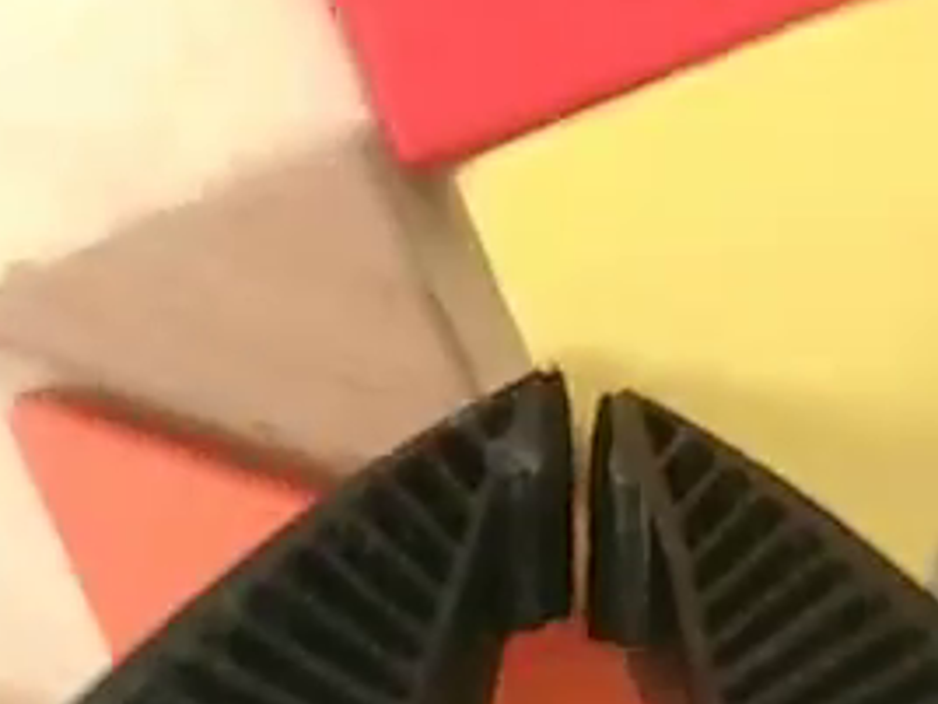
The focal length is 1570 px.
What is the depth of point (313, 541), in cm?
10.2
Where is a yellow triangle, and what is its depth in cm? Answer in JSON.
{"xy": [799, 243], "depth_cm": 12.7}
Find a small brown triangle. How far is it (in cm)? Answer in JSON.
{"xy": [264, 313], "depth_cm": 12.8}
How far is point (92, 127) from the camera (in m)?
0.125
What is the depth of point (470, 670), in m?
0.104
